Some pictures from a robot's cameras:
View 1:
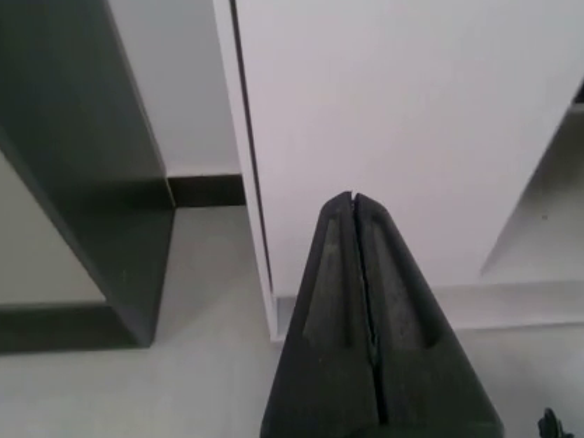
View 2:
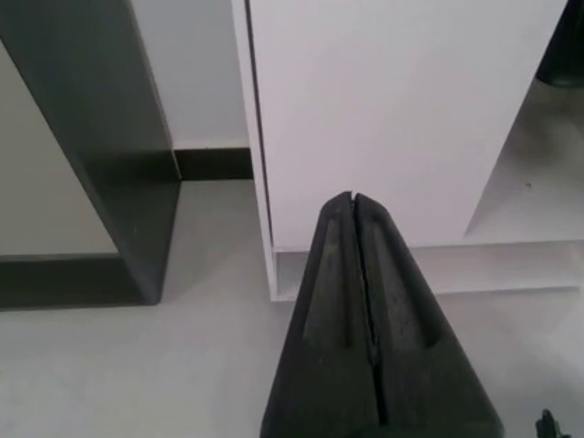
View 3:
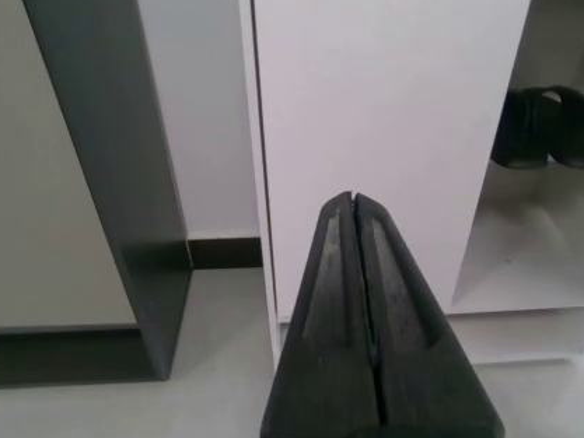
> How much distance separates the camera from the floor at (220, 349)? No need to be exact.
0.76 meters
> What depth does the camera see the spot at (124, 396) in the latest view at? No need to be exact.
0.70 meters
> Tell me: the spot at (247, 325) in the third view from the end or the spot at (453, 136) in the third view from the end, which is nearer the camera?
the spot at (453, 136) in the third view from the end
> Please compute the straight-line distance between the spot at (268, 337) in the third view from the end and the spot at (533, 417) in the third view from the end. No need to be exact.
0.37 meters
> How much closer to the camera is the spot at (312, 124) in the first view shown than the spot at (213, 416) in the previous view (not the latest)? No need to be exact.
0.23 meters
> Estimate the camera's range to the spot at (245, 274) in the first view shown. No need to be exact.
0.72 meters
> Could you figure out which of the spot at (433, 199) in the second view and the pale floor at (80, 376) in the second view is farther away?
the pale floor at (80, 376) in the second view
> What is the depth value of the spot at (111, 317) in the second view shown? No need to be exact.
0.68 meters
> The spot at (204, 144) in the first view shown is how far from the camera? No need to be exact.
0.71 meters
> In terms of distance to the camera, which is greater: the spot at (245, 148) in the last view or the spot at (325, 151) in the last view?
the spot at (245, 148) in the last view
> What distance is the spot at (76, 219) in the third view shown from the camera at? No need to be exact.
0.52 meters
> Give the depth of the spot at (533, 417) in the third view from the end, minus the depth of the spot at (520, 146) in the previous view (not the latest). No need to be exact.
-0.11 meters
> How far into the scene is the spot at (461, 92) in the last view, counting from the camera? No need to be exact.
0.45 meters
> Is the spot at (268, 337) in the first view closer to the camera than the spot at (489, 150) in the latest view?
no
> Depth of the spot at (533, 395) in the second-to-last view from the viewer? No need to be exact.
0.58 meters
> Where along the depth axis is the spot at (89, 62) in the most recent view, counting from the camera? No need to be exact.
0.49 meters
